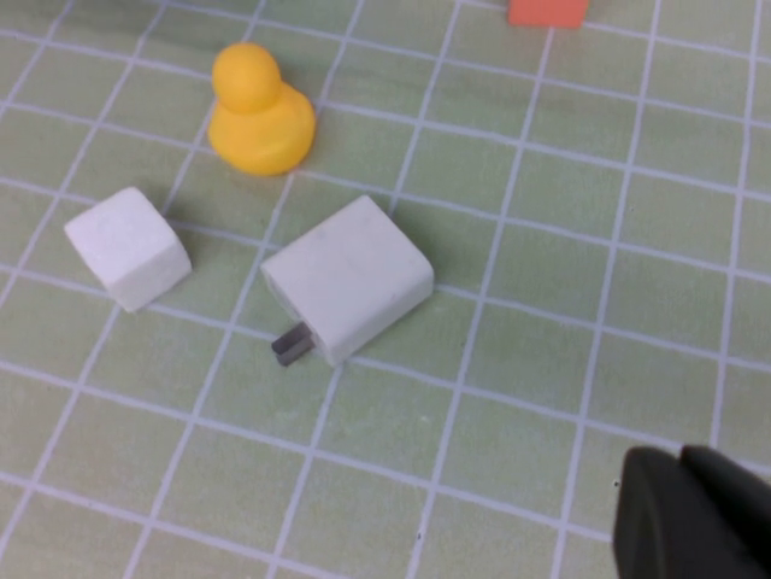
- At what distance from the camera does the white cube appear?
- The white cube sits about 29.4 centimetres away.
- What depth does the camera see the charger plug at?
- About 28.5 centimetres from the camera.
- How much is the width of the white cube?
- Something like 3.5 centimetres.
